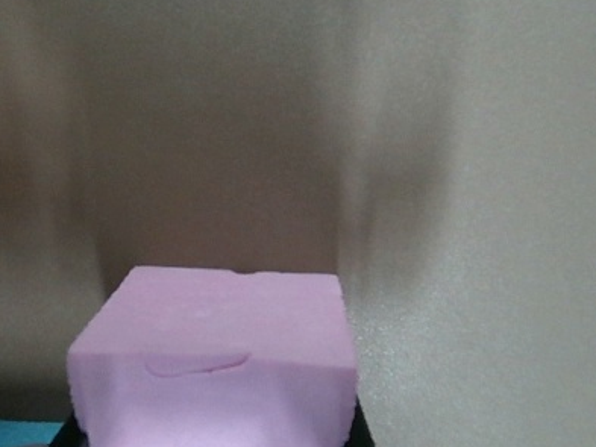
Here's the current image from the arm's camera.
Query: Measure how much further back point (364, 234) is relative to point (143, 376).
Result: 4.9 cm
Query: Calculate the distance from point (105, 126) to point (414, 400).
Result: 12.6 cm
Query: How much distance separates the camera from point (243, 276)?
Result: 17.0 cm
Query: how much farther is point (414, 400) compared to point (129, 44)
Result: 3.0 cm
